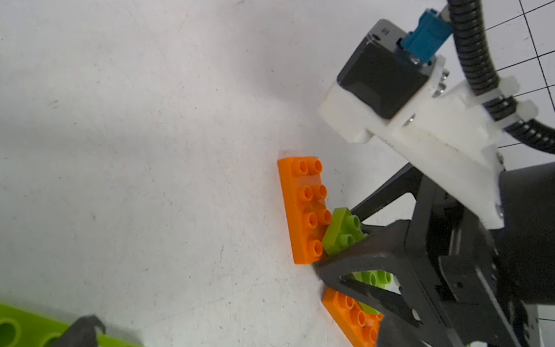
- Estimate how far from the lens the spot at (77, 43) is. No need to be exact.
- 0.13 metres
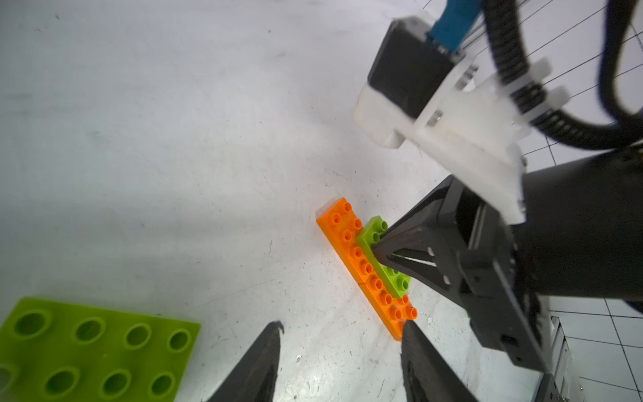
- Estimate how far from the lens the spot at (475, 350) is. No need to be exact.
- 0.28 metres
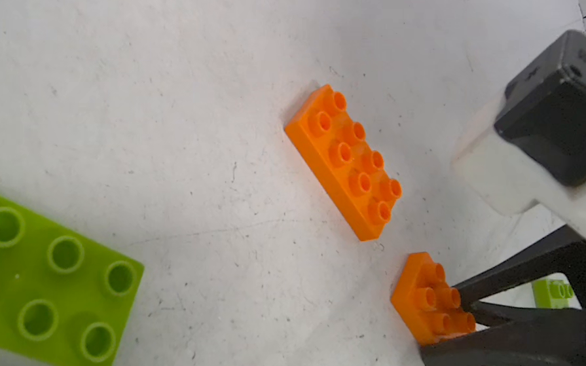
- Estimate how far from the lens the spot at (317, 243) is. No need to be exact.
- 0.19 metres
